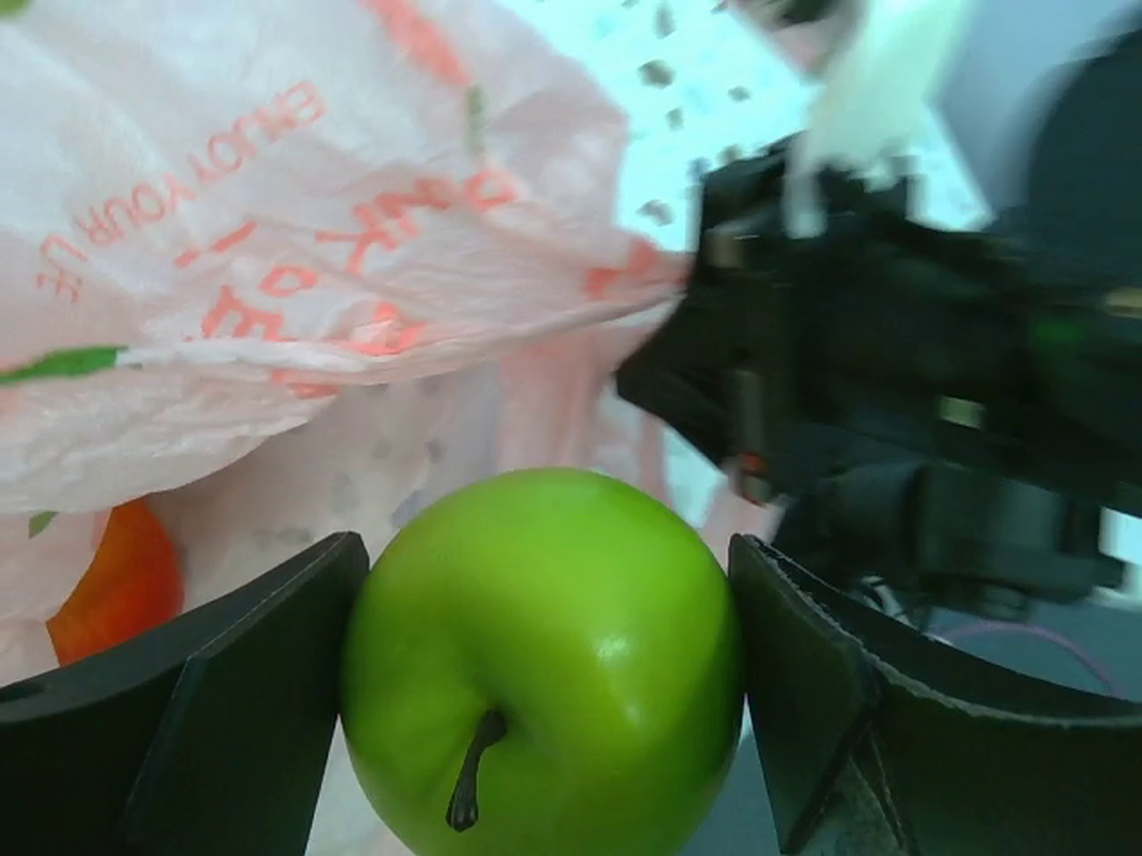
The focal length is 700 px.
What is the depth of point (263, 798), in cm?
9.5
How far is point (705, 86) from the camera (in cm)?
40.2
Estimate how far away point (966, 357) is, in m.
0.151
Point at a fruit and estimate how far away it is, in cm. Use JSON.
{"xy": [129, 592], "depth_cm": 22.8}
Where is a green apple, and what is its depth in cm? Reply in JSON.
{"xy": [541, 678], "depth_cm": 9.7}
